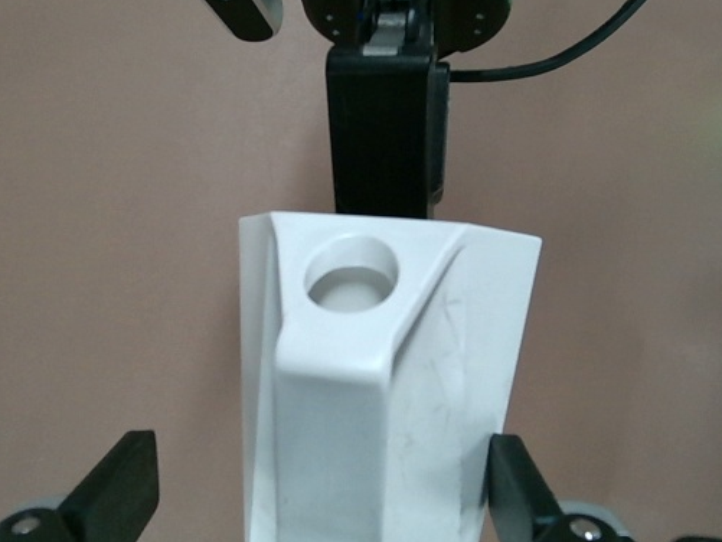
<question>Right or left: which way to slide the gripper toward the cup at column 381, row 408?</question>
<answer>right</answer>
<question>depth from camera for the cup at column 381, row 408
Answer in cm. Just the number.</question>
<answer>12.0</answer>
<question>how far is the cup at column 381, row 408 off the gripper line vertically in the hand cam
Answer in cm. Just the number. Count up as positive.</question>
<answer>3.3</answer>
